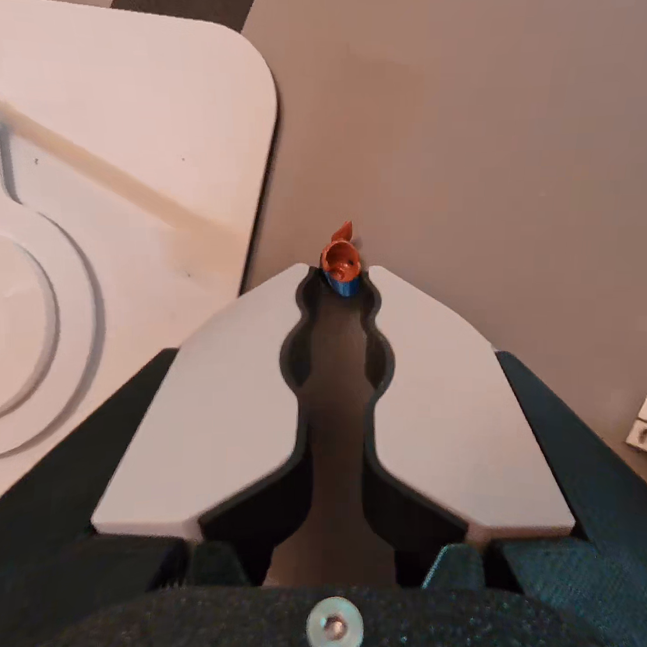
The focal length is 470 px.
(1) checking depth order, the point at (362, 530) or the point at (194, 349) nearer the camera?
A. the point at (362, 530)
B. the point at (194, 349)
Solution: B
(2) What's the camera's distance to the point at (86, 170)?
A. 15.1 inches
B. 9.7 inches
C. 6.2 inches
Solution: C
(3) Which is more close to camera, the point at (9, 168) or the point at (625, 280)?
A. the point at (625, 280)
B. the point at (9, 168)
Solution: A
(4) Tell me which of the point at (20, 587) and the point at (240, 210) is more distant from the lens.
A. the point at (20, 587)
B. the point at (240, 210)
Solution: B
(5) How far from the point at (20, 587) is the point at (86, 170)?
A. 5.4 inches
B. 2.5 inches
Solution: A
